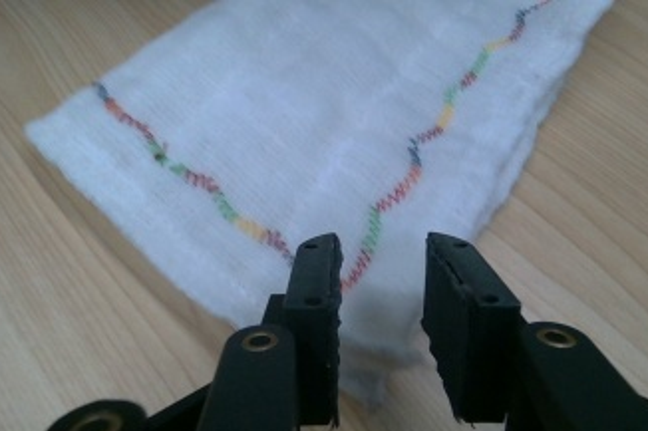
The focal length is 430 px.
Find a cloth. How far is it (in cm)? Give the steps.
Location: (324, 130)
Opposite edges: (174, 29), (498, 207)
Size in pixels = sqrt((498 - 174)**2 + (207 - 29)**2) = 370 px
Physical size ~ 14.6 cm
Distance = focal length * physical size / size in pixels = 430 * 14.6 / 370 = 17.0 cm
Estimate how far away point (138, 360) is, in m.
0.121
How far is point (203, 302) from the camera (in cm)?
12.9
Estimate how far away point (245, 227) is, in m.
0.138
